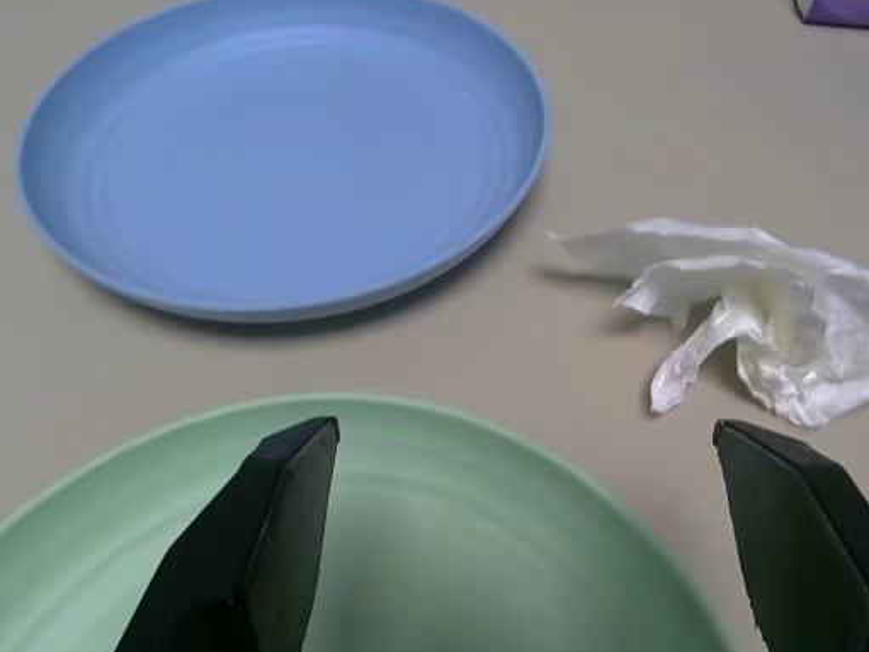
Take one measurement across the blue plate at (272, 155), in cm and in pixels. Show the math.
Real size ≈ 18.4 cm
Endpoints: (20, 187), (548, 121)
Size in pixels = sqrt((548 - 20)^2 + (187 - 121)^2) = 532 px
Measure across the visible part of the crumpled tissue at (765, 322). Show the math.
Real size ≈ 5.0 cm
Endpoints: (758, 401), (773, 236)
Size in pixels = sqrt((773 - 758)^2 + (401 - 236)^2) = 166 px
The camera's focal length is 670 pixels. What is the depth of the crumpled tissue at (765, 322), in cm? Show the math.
Distance = focal length * real size / size in pixels = 670 * 5.0 / 166 = 20.2 cm
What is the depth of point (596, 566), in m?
0.174
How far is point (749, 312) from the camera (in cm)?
19.3
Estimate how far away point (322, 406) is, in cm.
19.1
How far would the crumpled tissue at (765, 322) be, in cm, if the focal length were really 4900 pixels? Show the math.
Distance = focal length * real size / size in pixels = 4900 * 5.0 / 166 = 147.6 cm
